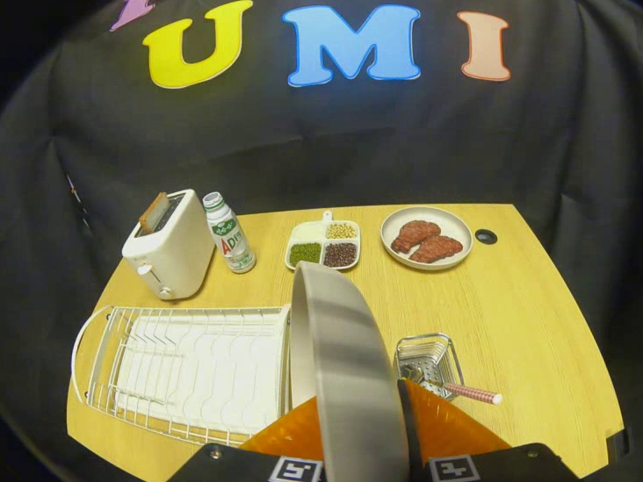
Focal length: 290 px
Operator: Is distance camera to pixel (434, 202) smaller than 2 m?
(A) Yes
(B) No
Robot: (A)
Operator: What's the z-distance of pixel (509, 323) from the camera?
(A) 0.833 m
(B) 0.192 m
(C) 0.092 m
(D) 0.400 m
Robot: (D)
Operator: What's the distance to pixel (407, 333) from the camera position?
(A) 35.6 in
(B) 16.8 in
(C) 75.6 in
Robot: (B)
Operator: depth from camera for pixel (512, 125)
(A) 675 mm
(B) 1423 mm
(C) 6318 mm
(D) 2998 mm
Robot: (A)
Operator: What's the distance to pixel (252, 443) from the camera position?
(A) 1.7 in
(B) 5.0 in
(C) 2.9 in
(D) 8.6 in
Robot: (C)
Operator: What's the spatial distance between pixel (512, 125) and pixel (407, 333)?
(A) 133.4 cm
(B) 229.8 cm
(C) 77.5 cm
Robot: (C)
